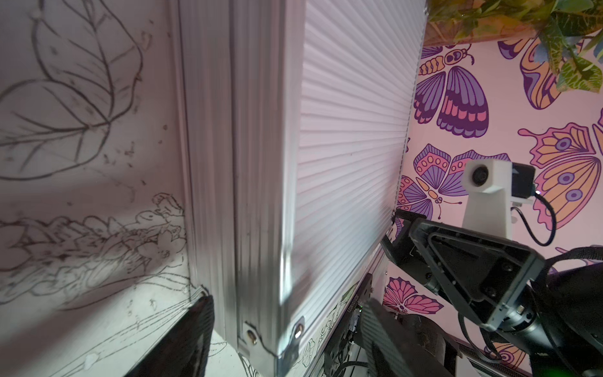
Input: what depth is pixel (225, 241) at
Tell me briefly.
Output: Roughly 90mm from the viewpoint.
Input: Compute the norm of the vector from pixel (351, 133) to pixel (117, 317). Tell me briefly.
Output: Just about 128mm.
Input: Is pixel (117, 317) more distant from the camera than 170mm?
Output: Nope.
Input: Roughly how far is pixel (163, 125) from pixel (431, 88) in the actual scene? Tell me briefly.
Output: approx 565mm
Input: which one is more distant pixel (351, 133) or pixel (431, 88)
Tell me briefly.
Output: Farther: pixel (431, 88)
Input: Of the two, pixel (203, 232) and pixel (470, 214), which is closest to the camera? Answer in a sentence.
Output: Pixel (203, 232) is closer to the camera.
